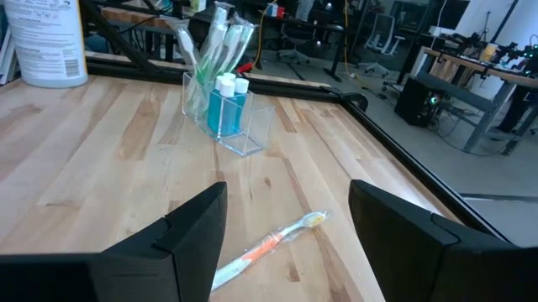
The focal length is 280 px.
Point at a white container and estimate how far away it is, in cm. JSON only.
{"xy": [45, 26], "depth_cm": 46.2}
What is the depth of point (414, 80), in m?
3.211
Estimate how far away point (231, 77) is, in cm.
45.0
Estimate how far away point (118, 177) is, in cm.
33.9
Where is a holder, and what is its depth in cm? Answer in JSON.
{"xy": [234, 118], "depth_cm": 46.6}
